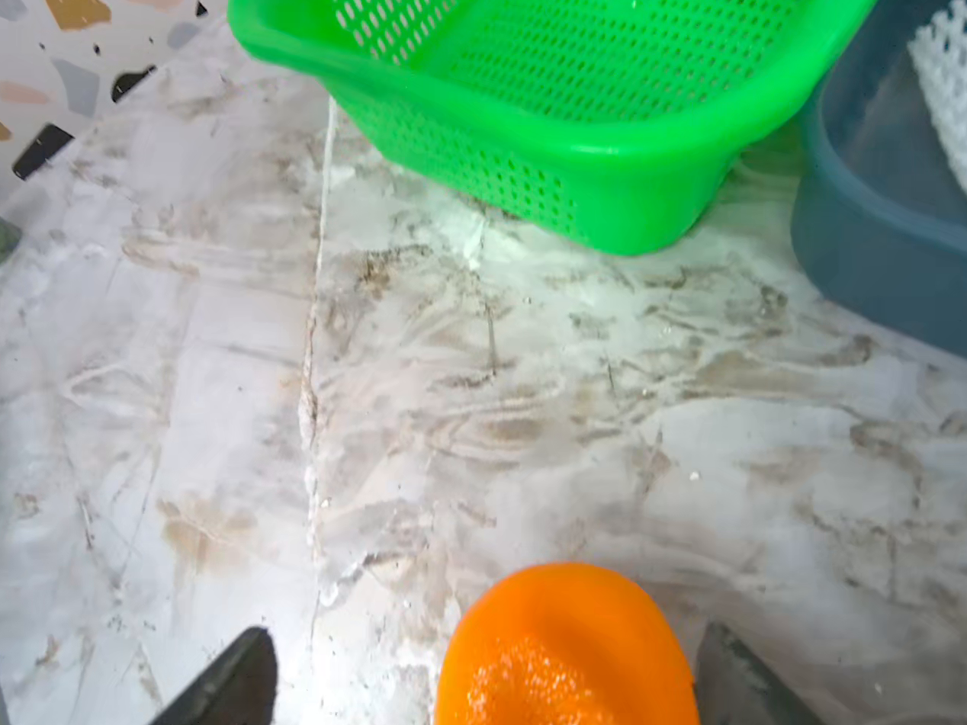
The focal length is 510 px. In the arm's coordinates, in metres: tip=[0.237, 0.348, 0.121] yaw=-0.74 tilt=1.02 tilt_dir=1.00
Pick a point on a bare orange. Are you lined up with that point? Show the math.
Bare orange: at (572, 698)
Going straight down, the gripper lands at: (536, 665)
Gap right in the picture ≈ 0.009 m
Gap up in the picture ≈ -0.007 m
Picture right, in the arm's axes = (cos(yaw), sin(yaw)) = (cos(-0.74), sin(-0.74)) = (0.738, -0.674)
Picture up, in the arm's axes = (-sin(yaw), cos(yaw)) = (0.674, 0.738)
Move = gap right × picture right + gap up × picture up = 0.009 × (0.738, -0.674) + (-0.007) × (0.674, 0.738) = (0.002, -0.011) m
New position = tip + move = (0.237, 0.348) + (0.002, -0.011) = (0.239, 0.337) m
Distance to move = √(0.002² + (-0.011)²) = 0.011 m
Lined up (within 0.02 m)? 0.011 < 0.02, so yes
